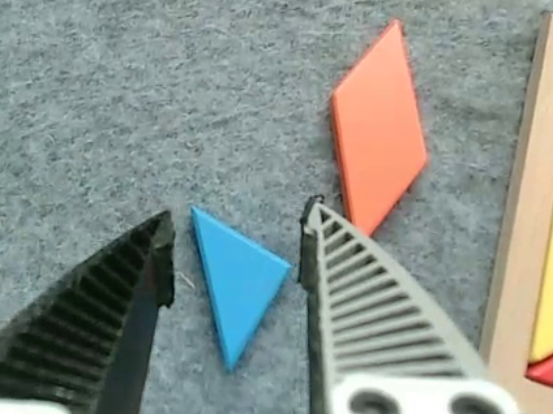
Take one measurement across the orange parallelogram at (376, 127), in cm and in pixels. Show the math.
Real size ≈ 2.7 cm
Endpoints: (333, 136), (420, 120)
Apparent size = √((420 − 333)² + (136 − 120)²) = 88 px
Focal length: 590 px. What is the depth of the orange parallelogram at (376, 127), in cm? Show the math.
Depth = focal length × real size / apparent size = 590 × 2.7 / 88 = 18.1 cm
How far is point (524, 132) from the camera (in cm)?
18.1
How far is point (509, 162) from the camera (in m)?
0.18
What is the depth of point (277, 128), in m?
0.19
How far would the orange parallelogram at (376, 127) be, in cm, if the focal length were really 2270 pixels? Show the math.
Depth = focal length × real size / apparent size = 2270 × 2.7 / 88 = 69.6 cm
